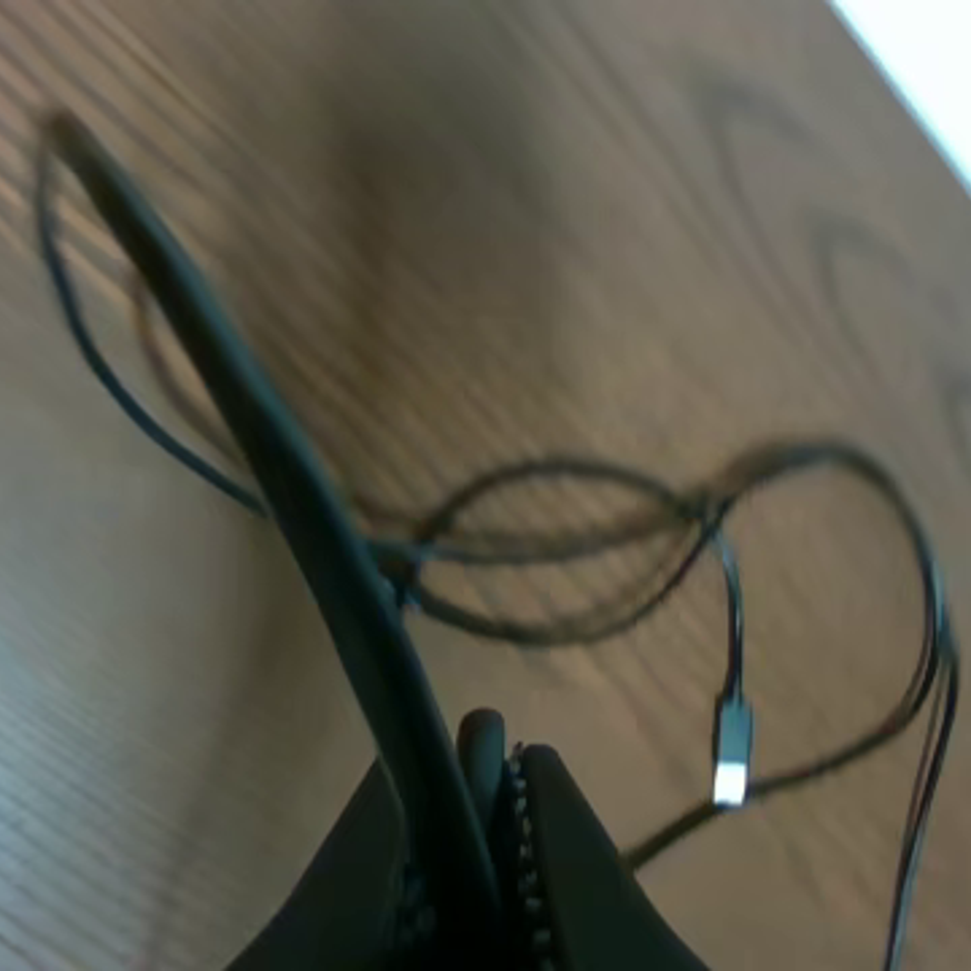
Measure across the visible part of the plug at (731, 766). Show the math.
Actual span ≈ 4.9 cm
Opposite edges: (730, 808), (735, 694)
Span in the image = √((735 - 730)² + (808 - 694)²) = 114 px
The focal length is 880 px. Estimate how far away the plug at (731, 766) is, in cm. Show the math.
Distance = focal length × actual span / span in the image = 880 × 4.9 / 114 = 37.8 cm
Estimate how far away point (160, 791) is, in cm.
28.0
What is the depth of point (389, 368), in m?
0.320
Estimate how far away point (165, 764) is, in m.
0.281
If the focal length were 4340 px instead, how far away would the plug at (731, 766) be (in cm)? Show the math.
Distance = focal length × actual span / span in the image = 4340 × 4.9 / 114 = 186.5 cm
